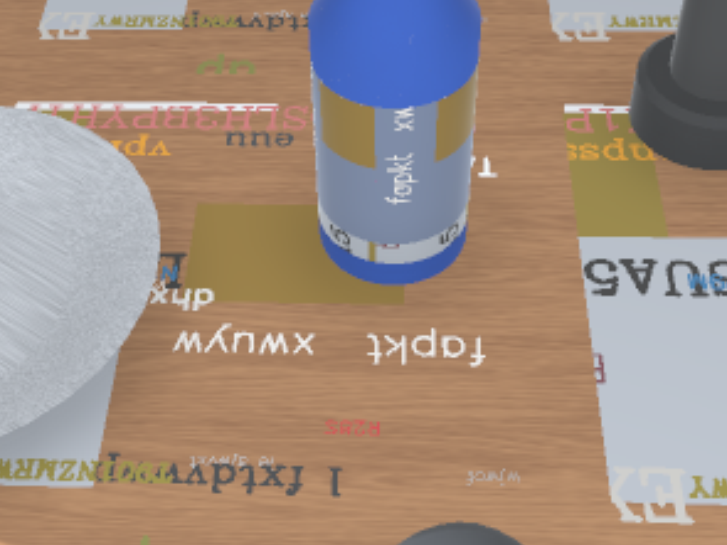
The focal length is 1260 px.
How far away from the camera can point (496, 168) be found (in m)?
0.617

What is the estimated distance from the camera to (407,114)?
0.490 meters

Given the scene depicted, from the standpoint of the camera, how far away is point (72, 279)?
56.9 cm

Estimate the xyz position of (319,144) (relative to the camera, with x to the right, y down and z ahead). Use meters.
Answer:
(-0.019, -0.055, 0.532)

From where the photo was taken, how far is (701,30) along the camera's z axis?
0.570m

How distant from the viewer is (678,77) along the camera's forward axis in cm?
60.0

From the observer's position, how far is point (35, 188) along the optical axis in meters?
0.600

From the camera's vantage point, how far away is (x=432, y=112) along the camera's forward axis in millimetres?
493

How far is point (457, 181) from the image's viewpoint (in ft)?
1.763
